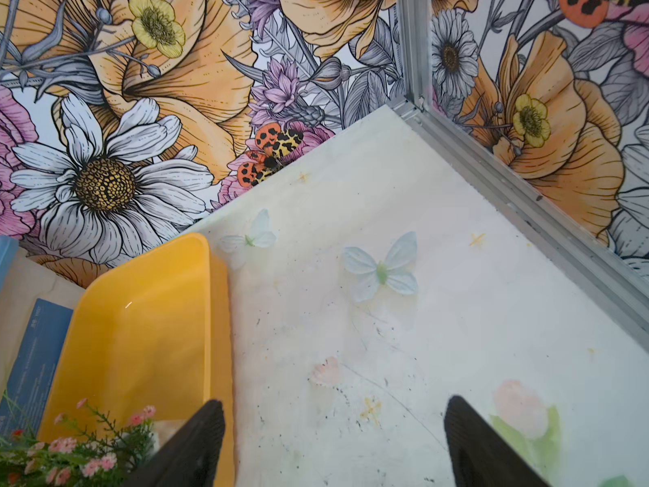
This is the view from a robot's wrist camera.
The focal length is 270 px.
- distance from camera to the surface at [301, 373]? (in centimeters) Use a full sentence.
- The distance between the lens and the surface at [301, 373] is 33 centimeters.
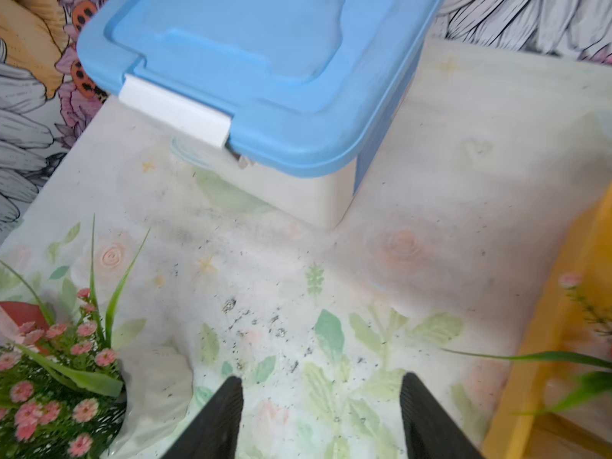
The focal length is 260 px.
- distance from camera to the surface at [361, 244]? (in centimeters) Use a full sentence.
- The distance between the lens and the surface at [361, 244] is 30 centimeters.
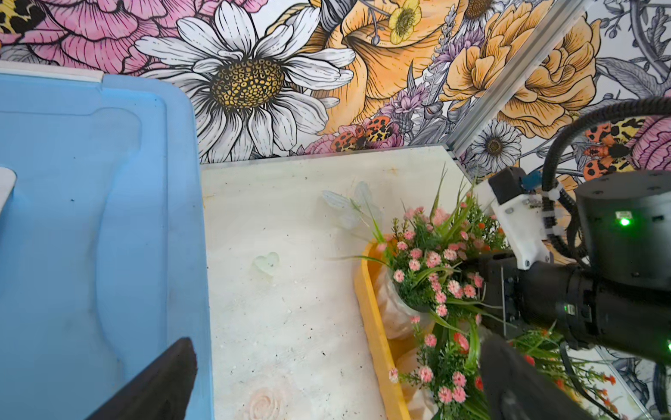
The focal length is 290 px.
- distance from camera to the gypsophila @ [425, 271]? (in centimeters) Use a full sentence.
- The distance between the lens and the gypsophila @ [425, 271] is 31 centimeters.
